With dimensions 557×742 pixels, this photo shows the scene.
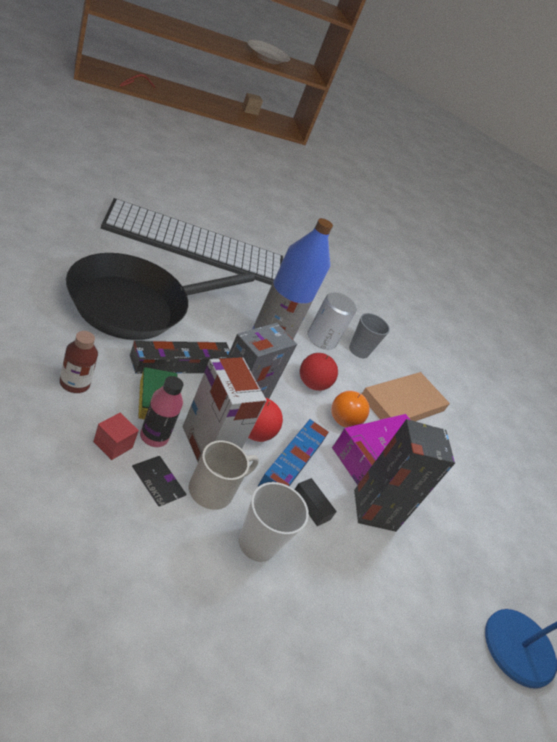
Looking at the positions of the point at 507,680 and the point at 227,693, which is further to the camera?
the point at 507,680

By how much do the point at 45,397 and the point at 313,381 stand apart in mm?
506

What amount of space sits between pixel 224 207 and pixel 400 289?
0.52 meters

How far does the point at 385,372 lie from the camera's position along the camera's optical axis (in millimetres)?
1477

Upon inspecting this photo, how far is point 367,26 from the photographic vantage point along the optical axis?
3.30 meters

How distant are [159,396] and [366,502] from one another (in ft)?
1.30

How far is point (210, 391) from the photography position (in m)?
1.04

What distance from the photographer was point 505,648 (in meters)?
1.03

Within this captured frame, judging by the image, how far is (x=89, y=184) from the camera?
1.59 metres

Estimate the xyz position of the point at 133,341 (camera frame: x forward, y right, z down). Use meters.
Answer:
(1.249, -0.278, -0.056)

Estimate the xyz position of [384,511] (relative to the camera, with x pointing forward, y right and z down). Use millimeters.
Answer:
(1104, 178, 237)

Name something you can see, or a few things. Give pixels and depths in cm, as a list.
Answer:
- box (223, 405): 100.4 cm
- keyboard (191, 241): 154.0 cm

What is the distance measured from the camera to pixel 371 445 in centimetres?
119.3

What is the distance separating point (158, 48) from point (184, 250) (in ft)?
4.29

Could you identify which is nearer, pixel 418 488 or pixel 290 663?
pixel 290 663

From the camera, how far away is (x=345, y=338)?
1516mm

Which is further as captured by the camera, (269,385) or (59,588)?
(269,385)

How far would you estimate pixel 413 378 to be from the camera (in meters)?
1.45
